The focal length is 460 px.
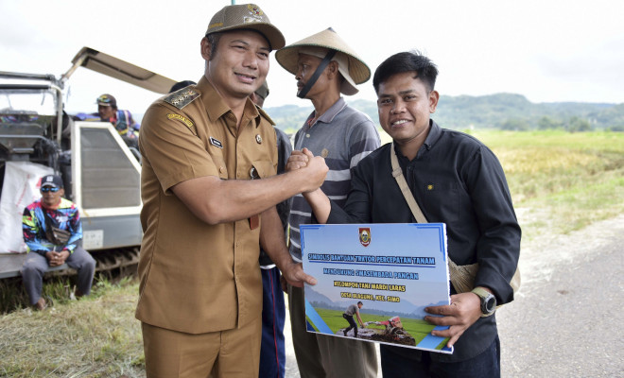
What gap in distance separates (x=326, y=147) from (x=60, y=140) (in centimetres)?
491

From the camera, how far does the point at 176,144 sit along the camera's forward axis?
1.77 metres

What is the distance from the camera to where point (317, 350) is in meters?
2.79

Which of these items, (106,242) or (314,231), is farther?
(106,242)

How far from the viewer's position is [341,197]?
8.24ft

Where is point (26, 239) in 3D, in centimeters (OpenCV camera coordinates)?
(-337, 60, 537)

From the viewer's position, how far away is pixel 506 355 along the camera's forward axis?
12.6 ft

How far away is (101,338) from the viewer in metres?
4.02

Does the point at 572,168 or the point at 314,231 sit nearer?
the point at 314,231

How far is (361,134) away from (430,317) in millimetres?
1188

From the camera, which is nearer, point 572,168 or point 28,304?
point 28,304

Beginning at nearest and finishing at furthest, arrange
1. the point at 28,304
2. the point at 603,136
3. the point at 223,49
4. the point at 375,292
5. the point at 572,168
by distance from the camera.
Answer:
the point at 375,292 → the point at 223,49 → the point at 28,304 → the point at 572,168 → the point at 603,136

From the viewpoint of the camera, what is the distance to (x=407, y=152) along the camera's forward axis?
6.65 ft

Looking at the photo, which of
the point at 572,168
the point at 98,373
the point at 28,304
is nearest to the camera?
the point at 98,373

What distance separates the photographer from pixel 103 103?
23.0ft

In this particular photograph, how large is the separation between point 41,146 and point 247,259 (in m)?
5.37

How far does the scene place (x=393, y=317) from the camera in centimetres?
167

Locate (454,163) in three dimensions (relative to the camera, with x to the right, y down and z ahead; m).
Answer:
(0.57, -0.10, 1.82)

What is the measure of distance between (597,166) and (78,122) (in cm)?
2067

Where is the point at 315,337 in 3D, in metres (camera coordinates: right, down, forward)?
(0.02, 0.92, 2.80)

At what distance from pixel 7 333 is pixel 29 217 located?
1.64 meters

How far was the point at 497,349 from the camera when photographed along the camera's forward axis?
1.93 m

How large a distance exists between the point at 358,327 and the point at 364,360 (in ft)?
2.56
